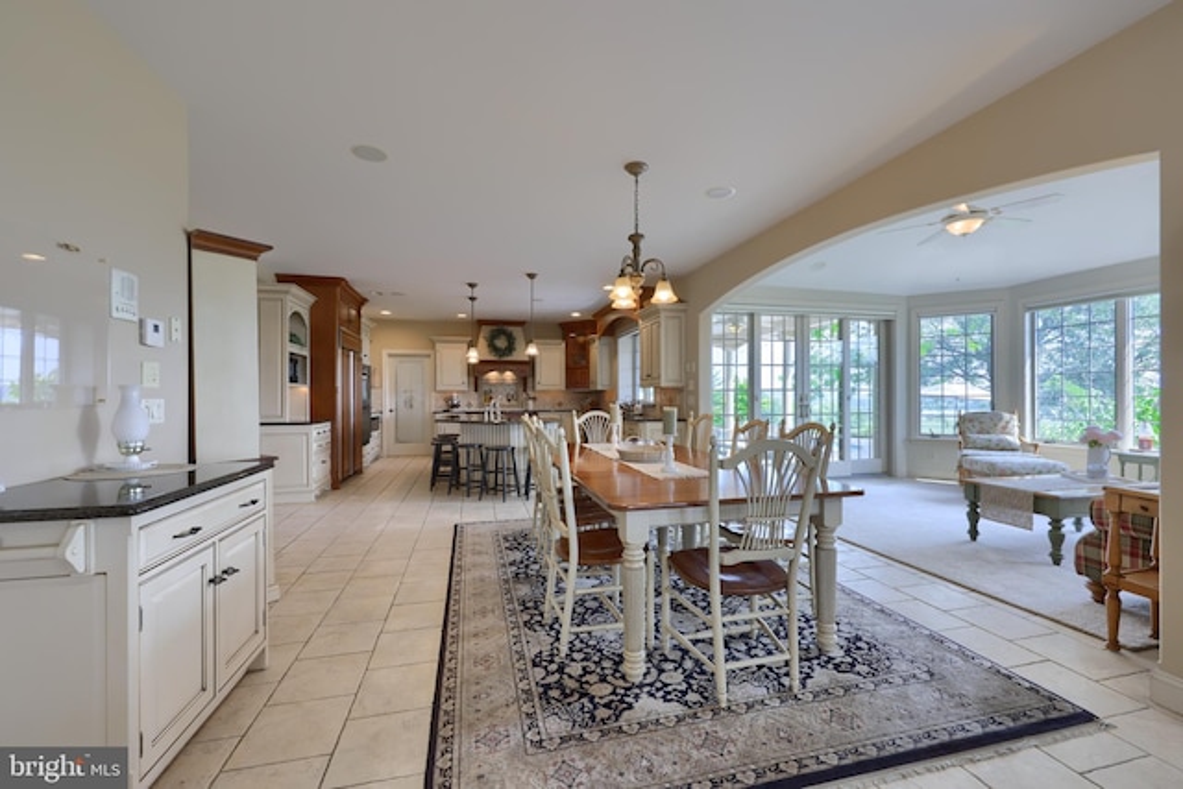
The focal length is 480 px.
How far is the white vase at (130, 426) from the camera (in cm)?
180.1
